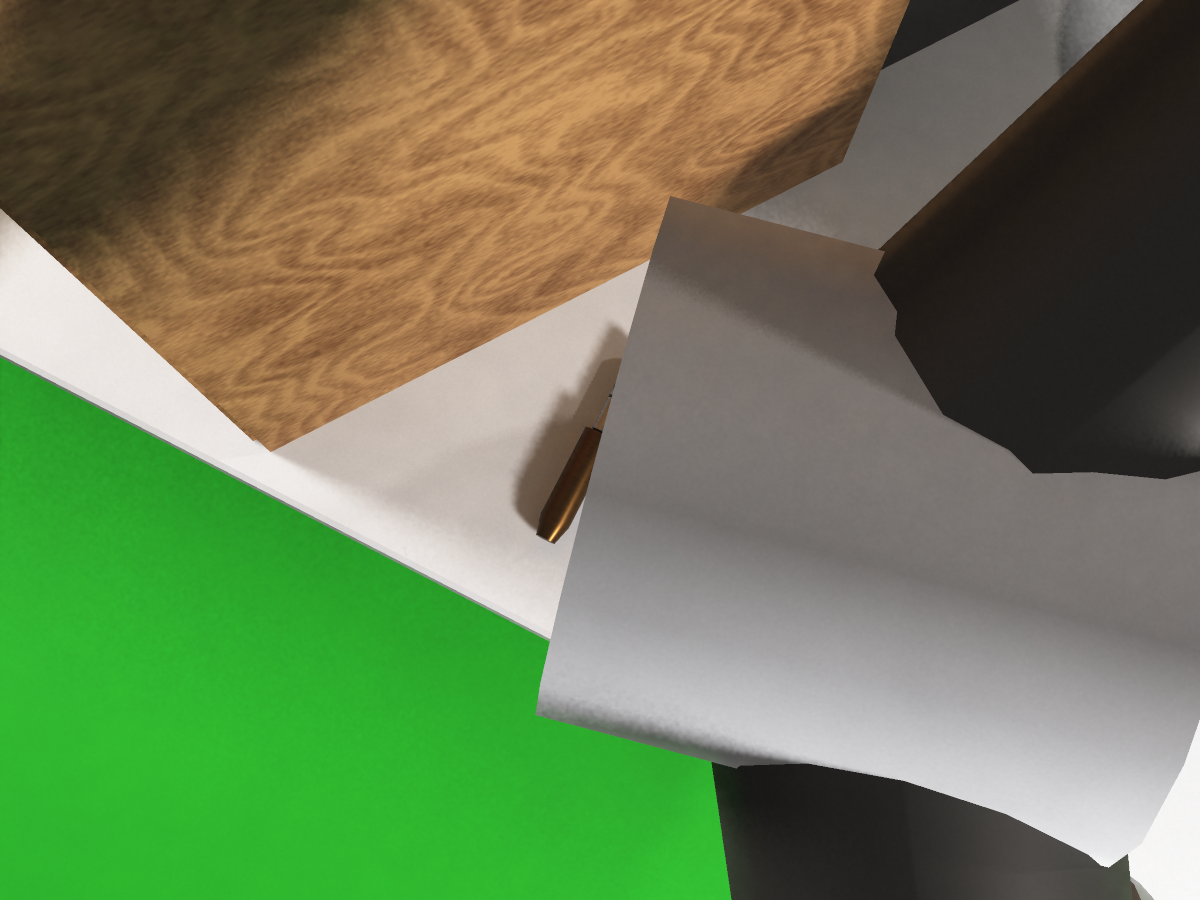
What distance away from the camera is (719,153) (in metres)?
0.720

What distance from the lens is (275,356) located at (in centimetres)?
68.5

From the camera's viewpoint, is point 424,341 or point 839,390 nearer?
point 839,390

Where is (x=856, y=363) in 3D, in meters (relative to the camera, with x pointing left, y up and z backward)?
(-0.038, 0.013, -0.357)

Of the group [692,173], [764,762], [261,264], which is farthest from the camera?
[692,173]

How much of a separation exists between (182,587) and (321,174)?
0.942m

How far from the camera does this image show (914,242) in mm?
369

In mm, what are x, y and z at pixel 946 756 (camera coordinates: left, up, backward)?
(-52, -46, -364)

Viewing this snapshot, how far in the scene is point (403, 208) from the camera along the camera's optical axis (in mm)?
598

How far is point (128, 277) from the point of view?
537 millimetres

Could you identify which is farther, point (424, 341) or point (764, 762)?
point (424, 341)

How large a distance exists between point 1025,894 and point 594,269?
443 mm

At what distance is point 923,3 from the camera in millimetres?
761

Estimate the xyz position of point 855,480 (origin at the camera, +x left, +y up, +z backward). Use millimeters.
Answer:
(-37, -4, -352)

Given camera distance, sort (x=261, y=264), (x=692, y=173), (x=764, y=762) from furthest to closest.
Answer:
(x=692, y=173), (x=261, y=264), (x=764, y=762)

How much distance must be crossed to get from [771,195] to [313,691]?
693mm

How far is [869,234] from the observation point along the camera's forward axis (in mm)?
830

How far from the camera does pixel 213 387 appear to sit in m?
0.683

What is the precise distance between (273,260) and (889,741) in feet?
0.876

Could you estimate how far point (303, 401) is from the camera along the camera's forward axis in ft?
2.512

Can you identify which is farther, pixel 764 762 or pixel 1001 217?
pixel 764 762

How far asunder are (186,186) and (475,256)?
0.658 ft

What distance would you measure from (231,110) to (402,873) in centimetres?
101.3
